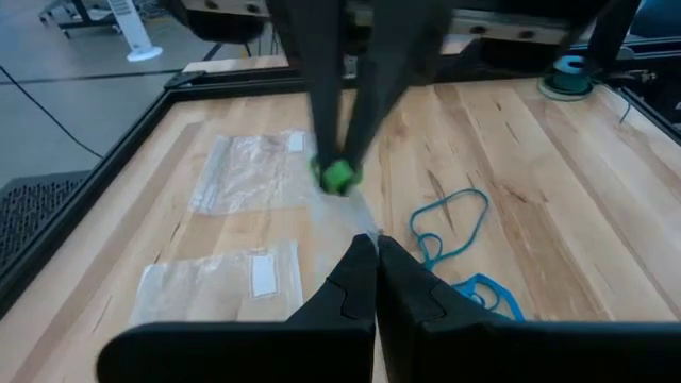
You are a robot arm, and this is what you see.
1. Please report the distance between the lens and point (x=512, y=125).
About 18.6 inches
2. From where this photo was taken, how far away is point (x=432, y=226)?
About 14.0 inches
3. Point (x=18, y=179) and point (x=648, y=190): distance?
About 43.8 inches
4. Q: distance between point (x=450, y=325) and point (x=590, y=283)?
About 12.2 inches
